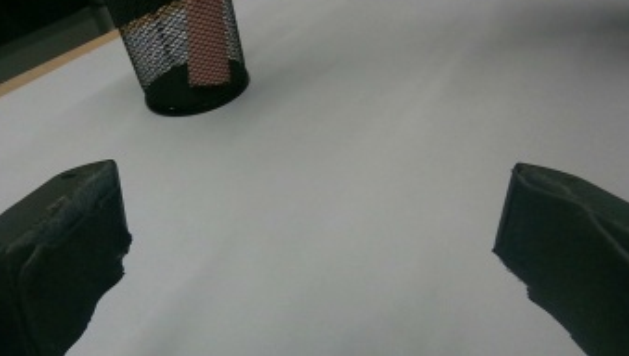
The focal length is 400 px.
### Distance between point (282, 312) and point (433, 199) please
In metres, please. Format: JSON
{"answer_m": 0.092}

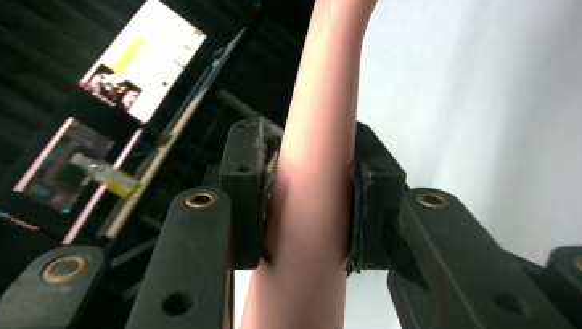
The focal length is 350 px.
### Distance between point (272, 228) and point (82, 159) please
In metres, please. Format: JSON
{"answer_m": 1.303}

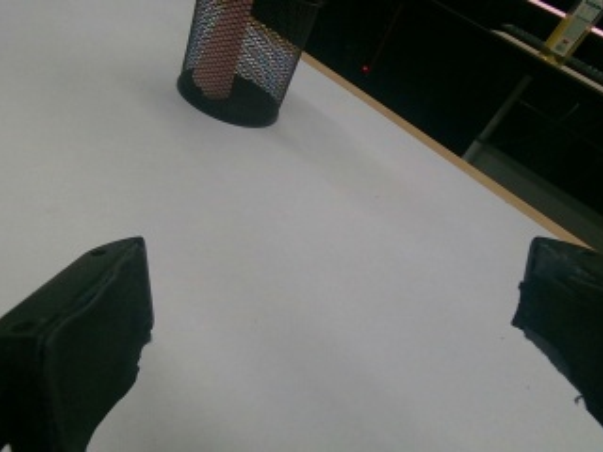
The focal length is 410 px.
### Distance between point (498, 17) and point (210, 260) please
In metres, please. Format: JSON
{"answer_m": 1.633}

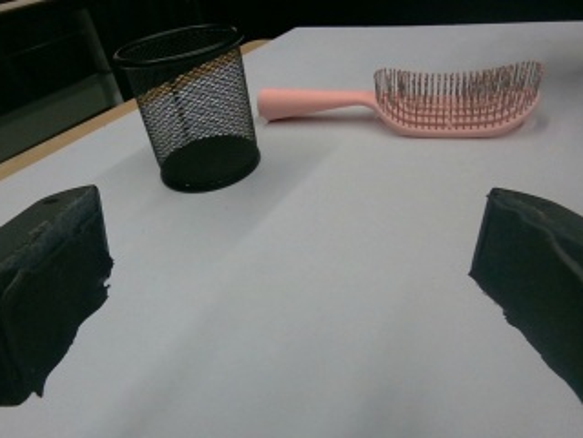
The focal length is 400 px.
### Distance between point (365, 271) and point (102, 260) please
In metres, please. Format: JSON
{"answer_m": 0.149}

